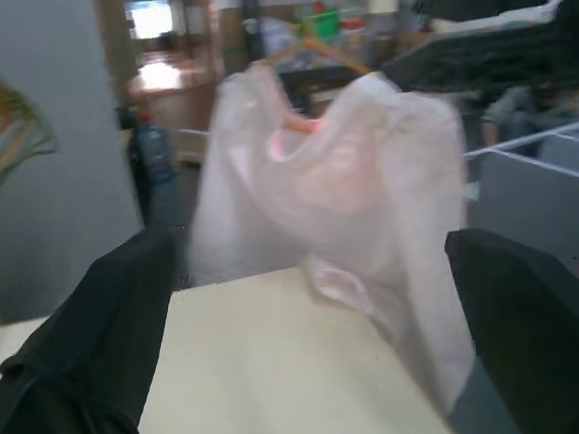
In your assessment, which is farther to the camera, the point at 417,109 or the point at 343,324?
the point at 343,324

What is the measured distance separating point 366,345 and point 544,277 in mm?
322

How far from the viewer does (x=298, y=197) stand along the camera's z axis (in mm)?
440

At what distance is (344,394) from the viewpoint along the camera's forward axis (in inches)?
12.77

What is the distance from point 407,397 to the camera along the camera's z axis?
1.049ft

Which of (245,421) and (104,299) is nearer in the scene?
(104,299)

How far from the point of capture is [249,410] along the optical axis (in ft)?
1.031

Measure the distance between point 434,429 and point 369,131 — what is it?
0.782 ft

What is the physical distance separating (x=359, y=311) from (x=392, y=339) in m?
0.048

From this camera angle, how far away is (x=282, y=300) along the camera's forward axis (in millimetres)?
445

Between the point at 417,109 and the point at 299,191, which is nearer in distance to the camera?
the point at 417,109

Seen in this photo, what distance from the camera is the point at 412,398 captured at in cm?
31.9

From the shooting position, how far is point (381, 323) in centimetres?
40.1

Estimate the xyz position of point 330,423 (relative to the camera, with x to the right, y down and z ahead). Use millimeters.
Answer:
(31, 156, 300)

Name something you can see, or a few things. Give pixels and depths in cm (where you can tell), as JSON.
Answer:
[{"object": "wire hanger", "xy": [326, 55]}, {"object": "white shorts", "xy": [362, 189], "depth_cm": 39.2}]

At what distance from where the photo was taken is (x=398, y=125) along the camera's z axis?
31.4 cm

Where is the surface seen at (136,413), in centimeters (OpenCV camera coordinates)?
(-2.7, 3.5, 6.9)

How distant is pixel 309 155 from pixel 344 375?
0.210 metres
